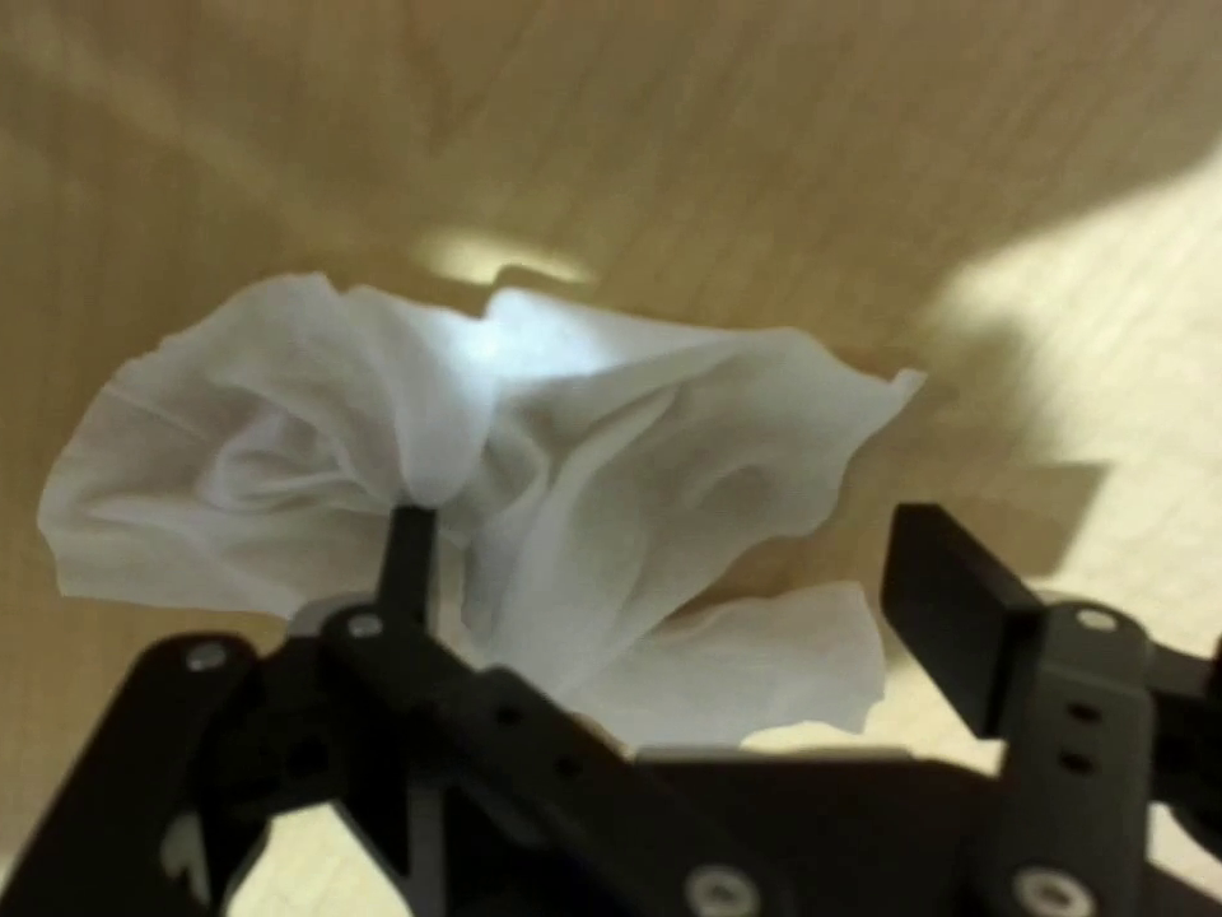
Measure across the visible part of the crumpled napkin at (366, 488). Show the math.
Actual size ~ 12.3 cm
Endpoints: (66, 445), (758, 544)
Size in pixels = sqrt((758 - 66)**2 + (544 - 445)**2) = 699 px
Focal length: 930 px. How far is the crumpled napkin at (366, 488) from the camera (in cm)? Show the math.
Depth = focal length * actual size / size in pixels = 930 * 12.3 / 699 = 16.4 cm
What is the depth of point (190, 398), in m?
0.15
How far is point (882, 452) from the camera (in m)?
0.17
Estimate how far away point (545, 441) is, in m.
0.15
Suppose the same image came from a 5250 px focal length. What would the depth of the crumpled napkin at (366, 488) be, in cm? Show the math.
Depth = focal length * actual size / size in pixels = 5250 * 12.3 / 699 = 92.4 cm
